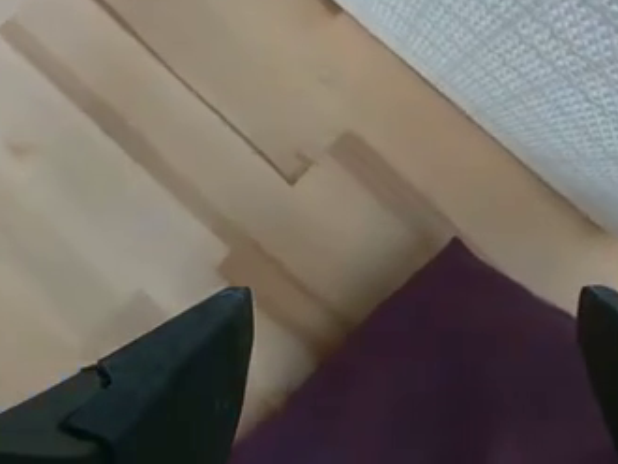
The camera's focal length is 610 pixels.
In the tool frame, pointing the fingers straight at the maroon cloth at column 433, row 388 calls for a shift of 0.5 inches to the right and 3.9 inches down.
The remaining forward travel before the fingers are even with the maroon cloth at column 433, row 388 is 4.6 inches.
